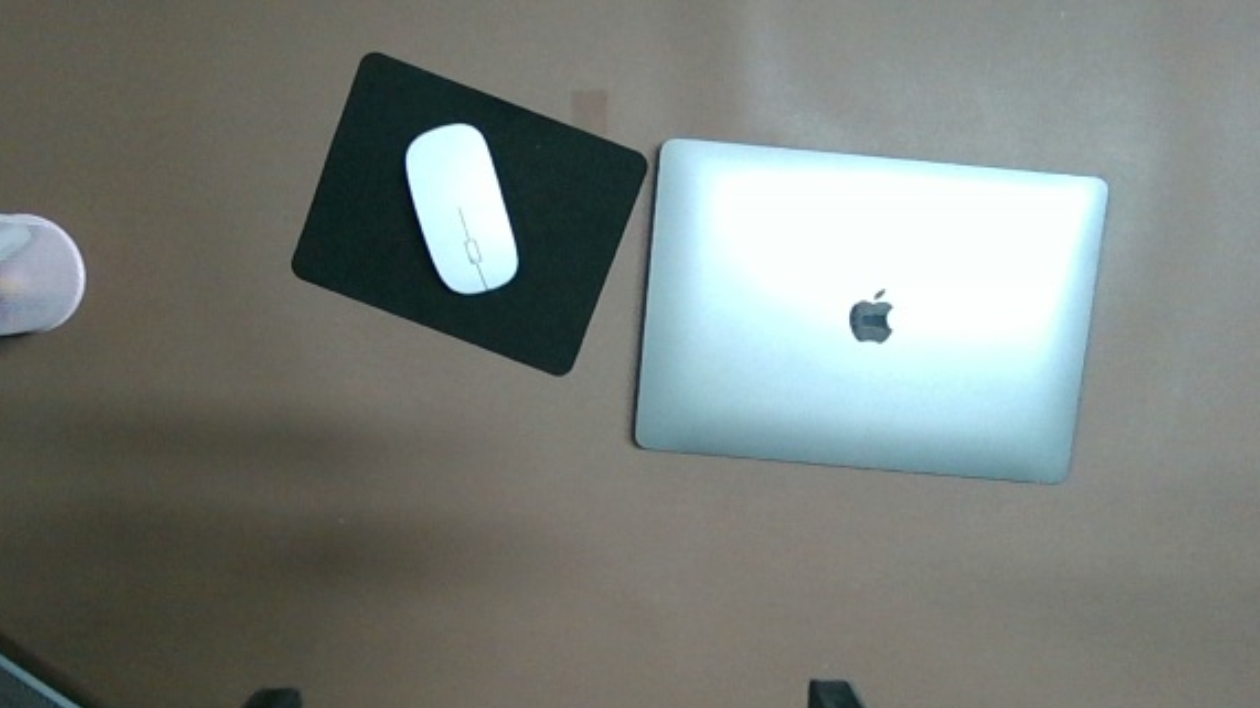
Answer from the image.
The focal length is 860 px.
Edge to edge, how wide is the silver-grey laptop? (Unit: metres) 0.207 metres
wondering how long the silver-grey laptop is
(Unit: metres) 0.301 metres
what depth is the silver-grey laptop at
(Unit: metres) 0.581 metres
